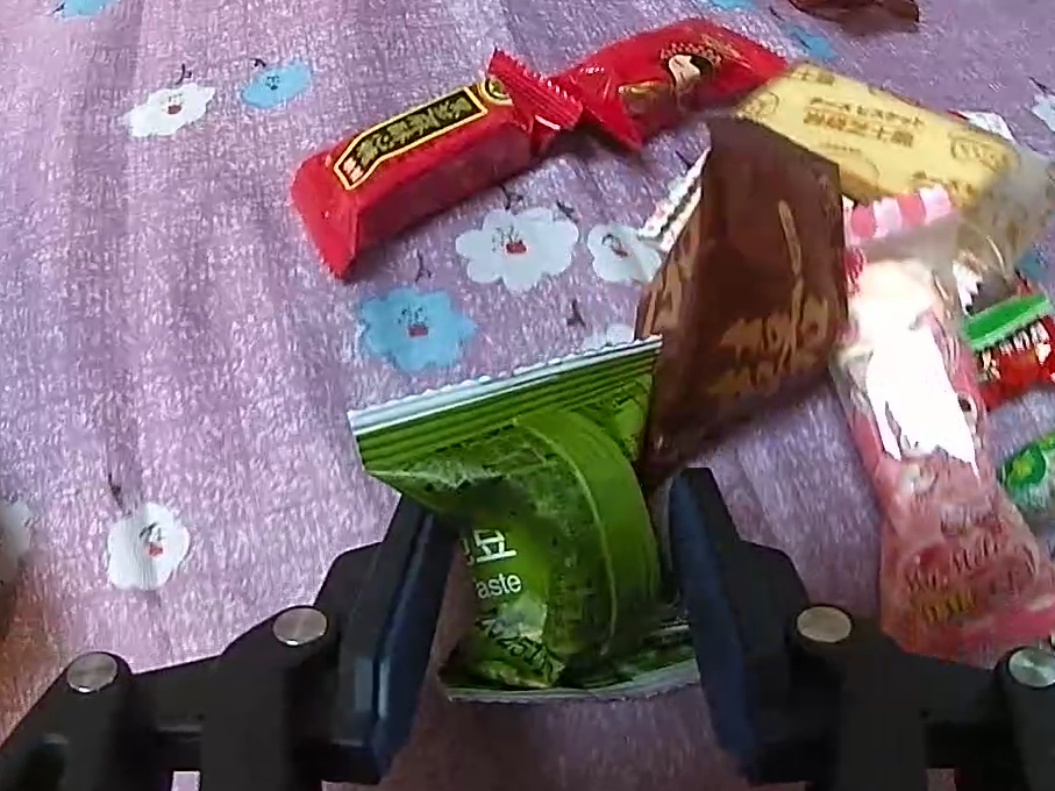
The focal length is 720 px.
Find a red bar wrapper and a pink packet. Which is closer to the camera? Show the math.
Red bar wrapper: pixel (421, 161), depth: about 15.6 cm
Pink packet: pixel (970, 586), depth: about 10.9 cm
Comparison: 10.9 < 15.6
Closer to the camera: pink packet
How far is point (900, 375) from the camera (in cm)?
12.6
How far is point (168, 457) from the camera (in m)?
0.13
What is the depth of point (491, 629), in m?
0.11
